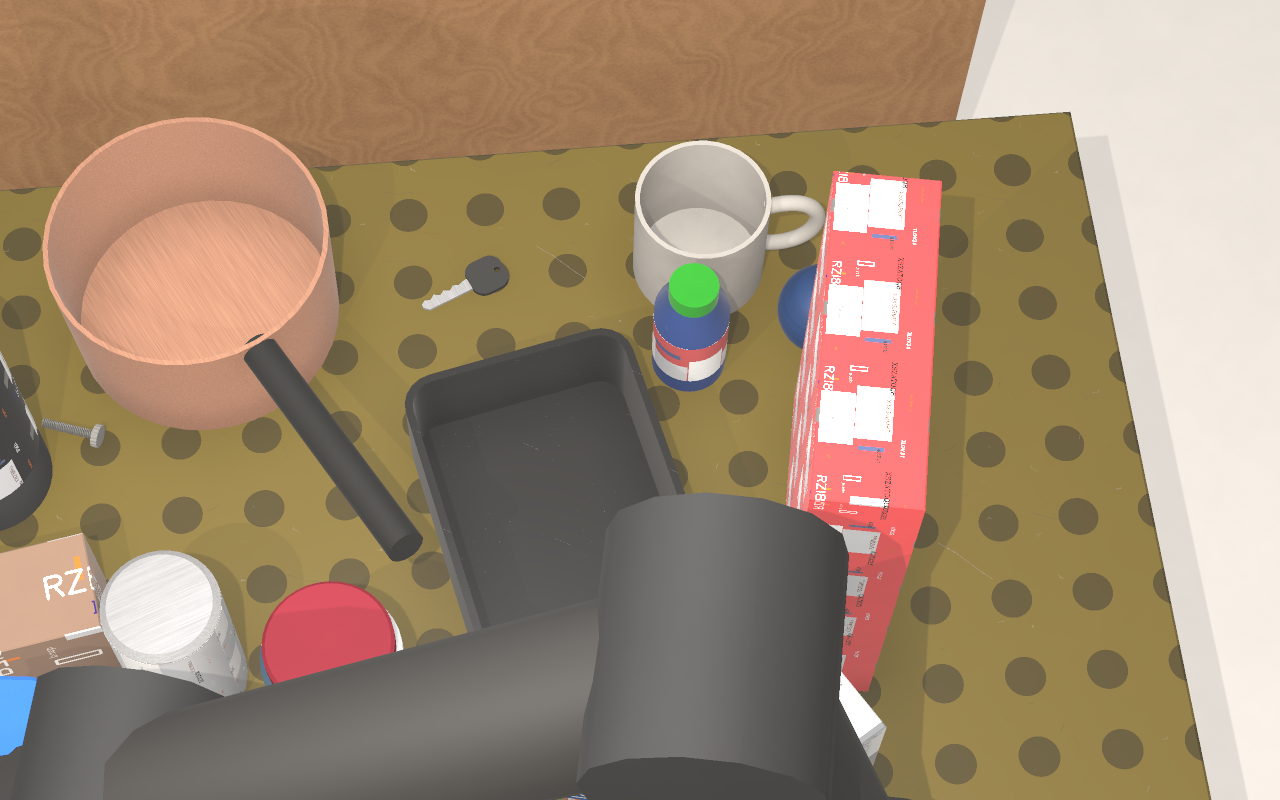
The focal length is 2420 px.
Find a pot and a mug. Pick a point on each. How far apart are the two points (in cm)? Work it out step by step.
Pot: at (205, 283), depth ≈ 153.4 cm
Mug: at (710, 218), depth ≈ 156.1 cm
Difference in the image plane ≈ 32.4 cm
Depth difference = 156.1 - 153.4 = 2.7 cm
Distance = √(difference in the image plane² + depth difference²) = √(32.4² + 2.7²) = 32.5 cm
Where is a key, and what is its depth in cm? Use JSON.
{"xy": [474, 281], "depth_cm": 153.9}
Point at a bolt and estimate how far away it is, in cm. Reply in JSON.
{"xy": [78, 431], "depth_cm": 148.1}
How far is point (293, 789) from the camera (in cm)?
98.5
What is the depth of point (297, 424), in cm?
138.5
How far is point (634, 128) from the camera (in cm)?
200.8
